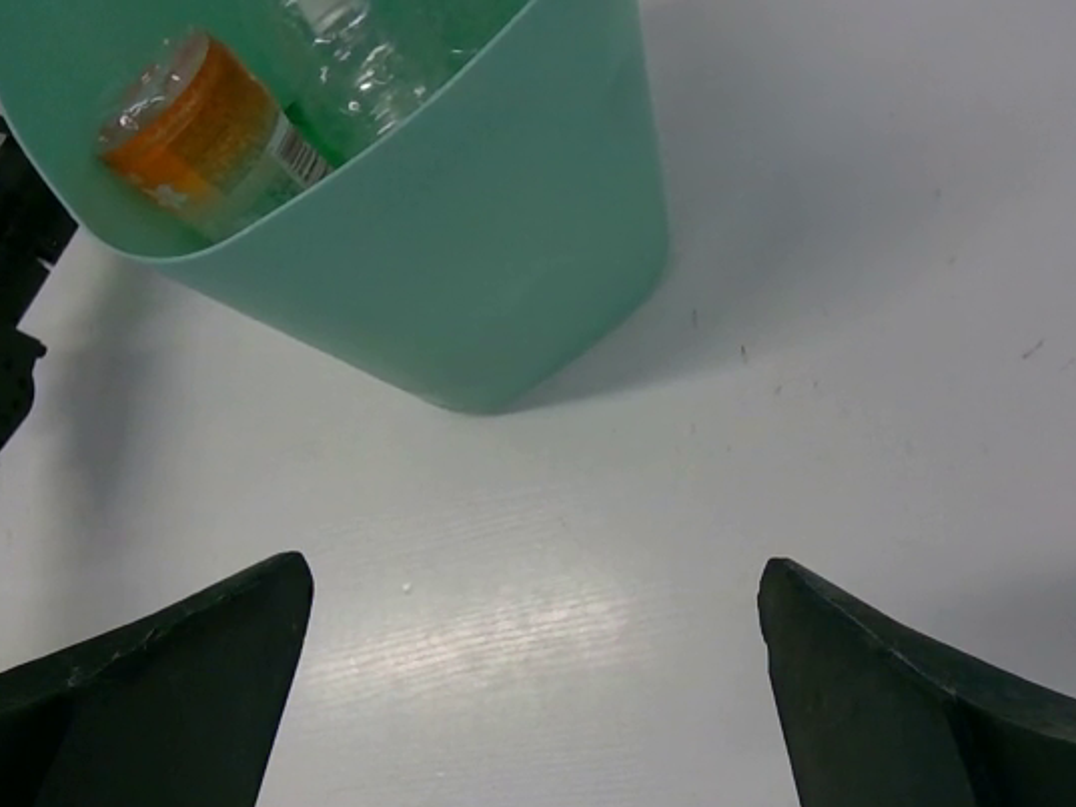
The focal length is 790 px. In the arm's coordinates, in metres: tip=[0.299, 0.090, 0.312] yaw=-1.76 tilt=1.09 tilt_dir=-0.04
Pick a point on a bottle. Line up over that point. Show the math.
Bottle: pixel (197, 135)
Going straight down, the gripper lands at: (707, 616)
Gap right in the image ≈ -0.158 m
Gap up in the image ≈ 0.171 m
Image right, in the arm's axes = (cos(yaw), sin(yaw)) = (cos(-1.76), sin(-1.76)) = (-0.188, -0.982)
Image up, in the arm's axes = (-sin(yaw), cos(yaw)) = (0.982, -0.188)
Move = gap right × image right + gap up × image up = -0.158 × (-0.188, -0.982) + 0.171 × (0.982, -0.188) = (0.198, 0.123) m
New position = tip + move = (0.299, 0.090) + (0.198, 0.123) = (0.497, 0.213) m
Length of the move = √(0.198² + 0.123²) = 0.233 m
Lined up before moving (within 0.02 m)? 0.233 ≥ 0.02, so no
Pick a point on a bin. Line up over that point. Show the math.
Bin: pixel (459, 261)
Going straight down, the gripper lands at: (707, 616)
Gap right in the image ≈ -0.065 m
Gap up in the image ≈ 0.124 m
Image right, in the arm's axes = (cos(yaw), sin(yaw)) = (cos(-1.76), sin(-1.76)) = (-0.188, -0.982)
Image up, in the arm's axes = (-sin(yaw), cos(yaw)) = (0.982, -0.188)
Move = gap right × image right + gap up × image up = -0.065 × (-0.188, -0.982) + 0.124 × (0.982, -0.188) = (0.134, 0.041) m
New position = tip + move = (0.299, 0.090) + (0.134, 0.041) = (0.433, 0.131) m
Length of the move = √(0.134² + 0.041²) = 0.140 m
Lined up before moving (within 0.02 m)? 0.140 ≥ 0.02, so no
